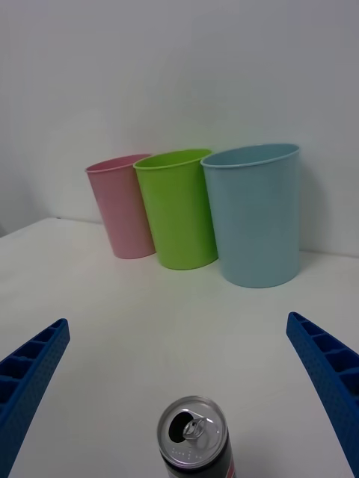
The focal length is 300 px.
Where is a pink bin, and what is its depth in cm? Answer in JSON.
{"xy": [123, 209], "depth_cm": 66.0}
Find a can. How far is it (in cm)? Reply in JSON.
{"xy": [195, 445], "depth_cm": 20.3}
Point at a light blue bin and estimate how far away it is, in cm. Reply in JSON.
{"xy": [254, 217], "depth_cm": 46.3}
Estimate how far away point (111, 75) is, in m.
0.70
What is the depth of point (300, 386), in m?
0.34
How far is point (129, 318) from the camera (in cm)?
50.7
